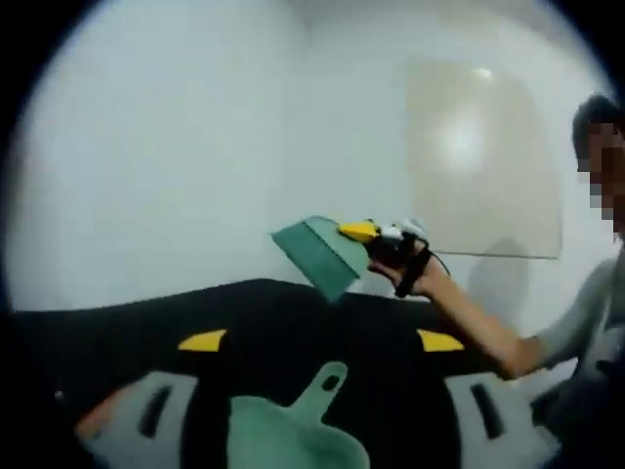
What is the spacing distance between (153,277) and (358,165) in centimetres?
67.1

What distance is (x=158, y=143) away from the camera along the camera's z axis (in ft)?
1.112

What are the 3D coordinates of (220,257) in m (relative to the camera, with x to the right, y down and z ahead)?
(-0.312, 0.062, 0.570)

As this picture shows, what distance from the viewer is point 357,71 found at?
60.8 centimetres

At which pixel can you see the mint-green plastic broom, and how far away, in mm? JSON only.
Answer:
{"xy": [322, 256], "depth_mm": 260}

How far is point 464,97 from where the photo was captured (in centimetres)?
46.8

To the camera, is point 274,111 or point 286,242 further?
point 274,111

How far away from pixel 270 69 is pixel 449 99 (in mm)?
718

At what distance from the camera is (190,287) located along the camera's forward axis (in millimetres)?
470

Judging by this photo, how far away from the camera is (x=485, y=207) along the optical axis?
482 mm

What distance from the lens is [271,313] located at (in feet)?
1.319

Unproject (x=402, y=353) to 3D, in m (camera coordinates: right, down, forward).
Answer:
(0.119, 0.173, 0.254)

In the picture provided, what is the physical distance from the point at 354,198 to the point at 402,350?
0.474 m

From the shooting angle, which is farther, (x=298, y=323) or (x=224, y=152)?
(x=224, y=152)

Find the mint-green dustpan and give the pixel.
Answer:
(293, 440)

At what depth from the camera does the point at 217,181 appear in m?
0.535

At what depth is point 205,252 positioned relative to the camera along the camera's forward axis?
51.9cm

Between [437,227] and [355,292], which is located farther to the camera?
[355,292]

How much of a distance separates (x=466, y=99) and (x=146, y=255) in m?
1.071
